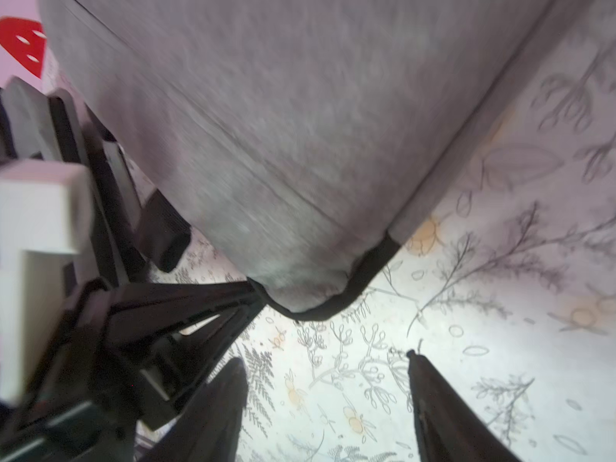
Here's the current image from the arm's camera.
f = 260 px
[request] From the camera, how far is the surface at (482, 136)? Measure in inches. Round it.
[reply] About 4 in from the camera.
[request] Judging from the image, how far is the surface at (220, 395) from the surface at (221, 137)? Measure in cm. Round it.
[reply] Looks like 10 cm.
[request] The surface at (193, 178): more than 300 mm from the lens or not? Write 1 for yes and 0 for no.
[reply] 0
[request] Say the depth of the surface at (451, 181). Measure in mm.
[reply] Somewhere near 115 mm.
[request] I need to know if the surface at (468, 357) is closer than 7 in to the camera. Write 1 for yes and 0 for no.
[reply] 1
